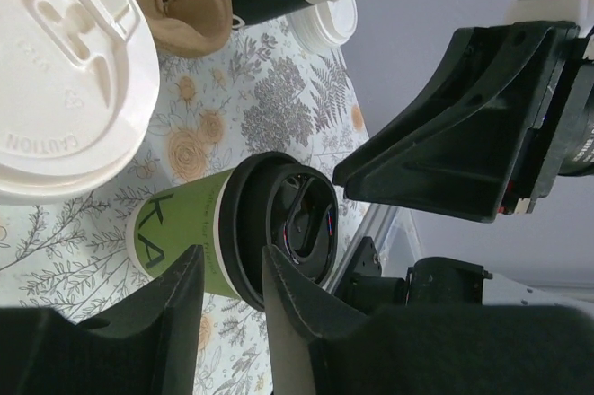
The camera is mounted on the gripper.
Q: how far are the fingertips from the white lid @ 323,24?
0.383 m

